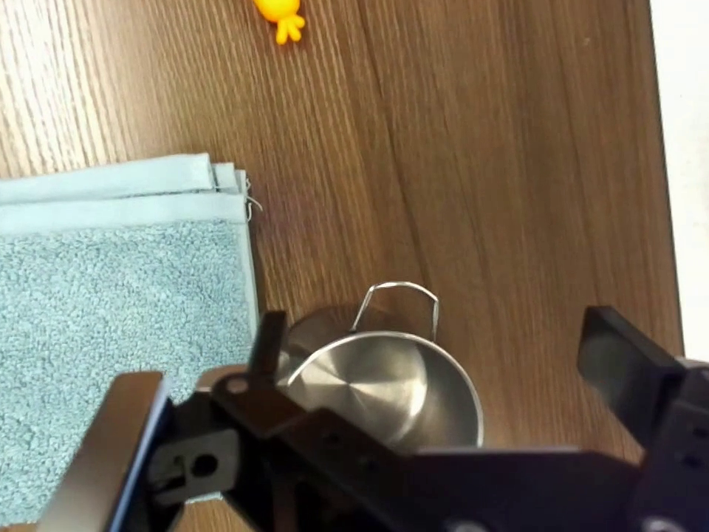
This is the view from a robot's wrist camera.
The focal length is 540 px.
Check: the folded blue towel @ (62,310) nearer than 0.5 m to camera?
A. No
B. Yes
B

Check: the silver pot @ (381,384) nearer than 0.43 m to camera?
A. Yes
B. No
A

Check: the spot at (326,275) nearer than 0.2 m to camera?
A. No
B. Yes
A

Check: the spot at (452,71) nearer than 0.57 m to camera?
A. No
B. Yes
B

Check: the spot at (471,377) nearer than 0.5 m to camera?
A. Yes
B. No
A

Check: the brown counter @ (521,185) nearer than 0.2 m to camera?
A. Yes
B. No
B

